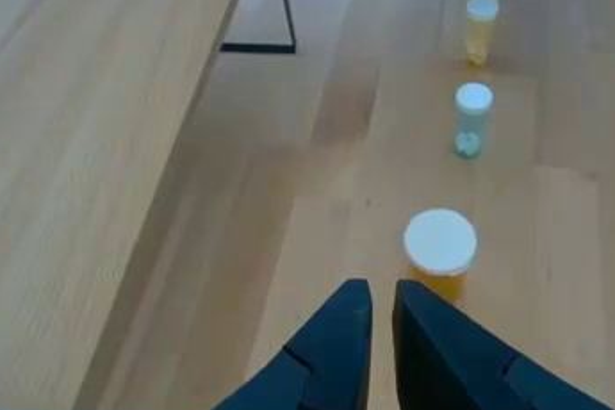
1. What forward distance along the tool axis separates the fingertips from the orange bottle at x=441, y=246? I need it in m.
0.235m.
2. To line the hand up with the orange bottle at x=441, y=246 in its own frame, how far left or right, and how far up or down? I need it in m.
Right 0.059m, down 0.091m.
